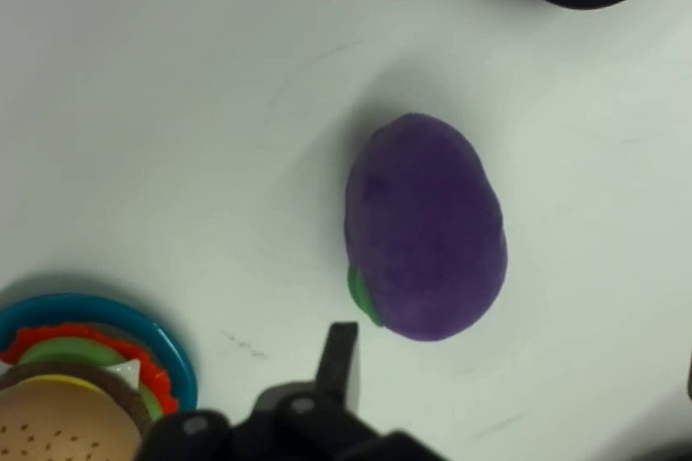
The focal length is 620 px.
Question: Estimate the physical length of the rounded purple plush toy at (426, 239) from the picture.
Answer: Somewhere around 8.6 centimetres.

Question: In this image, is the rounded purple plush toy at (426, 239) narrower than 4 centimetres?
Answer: nope

